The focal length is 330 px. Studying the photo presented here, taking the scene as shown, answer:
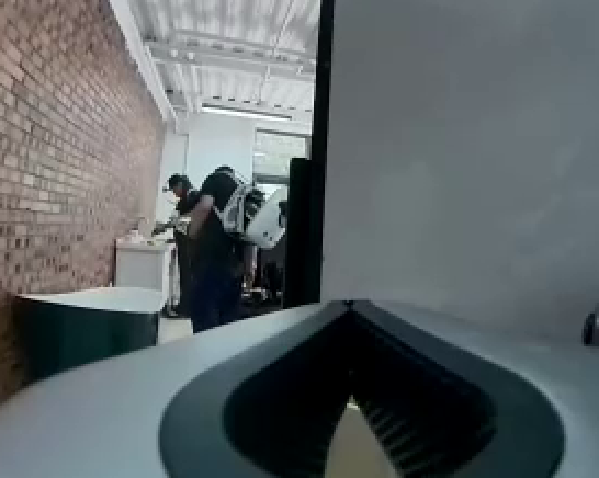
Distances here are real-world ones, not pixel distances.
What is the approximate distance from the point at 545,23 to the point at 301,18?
112.02 inches

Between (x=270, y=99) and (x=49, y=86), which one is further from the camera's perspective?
(x=270, y=99)

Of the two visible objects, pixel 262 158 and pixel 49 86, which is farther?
pixel 262 158

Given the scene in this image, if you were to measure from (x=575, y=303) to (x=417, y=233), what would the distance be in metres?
0.154

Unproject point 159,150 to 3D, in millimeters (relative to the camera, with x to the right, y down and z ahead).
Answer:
(-1934, -1132, 4278)

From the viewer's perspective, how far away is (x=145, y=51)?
2.728m

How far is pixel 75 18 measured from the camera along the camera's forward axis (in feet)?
4.782

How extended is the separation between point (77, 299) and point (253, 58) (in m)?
2.823

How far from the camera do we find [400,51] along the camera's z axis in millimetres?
306

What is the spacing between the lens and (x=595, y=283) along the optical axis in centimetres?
22.0

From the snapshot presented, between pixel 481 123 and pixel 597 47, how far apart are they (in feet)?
0.459

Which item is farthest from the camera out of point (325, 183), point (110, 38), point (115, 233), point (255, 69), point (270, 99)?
point (270, 99)

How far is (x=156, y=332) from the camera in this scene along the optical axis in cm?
169.8

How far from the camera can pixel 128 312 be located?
59.71 inches

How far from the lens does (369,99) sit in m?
0.328

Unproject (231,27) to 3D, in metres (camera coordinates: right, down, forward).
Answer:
(-0.739, -2.061, 2.836)

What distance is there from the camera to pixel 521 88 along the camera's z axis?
0.796 ft

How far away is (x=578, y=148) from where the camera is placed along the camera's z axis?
221 mm

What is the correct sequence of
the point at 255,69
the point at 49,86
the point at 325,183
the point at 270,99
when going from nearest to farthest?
the point at 325,183 → the point at 49,86 → the point at 255,69 → the point at 270,99

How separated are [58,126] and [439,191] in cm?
207.9

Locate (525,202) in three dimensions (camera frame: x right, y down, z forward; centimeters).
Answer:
(19.6, -2.3, 25.0)

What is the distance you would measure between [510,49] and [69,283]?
2.518 metres
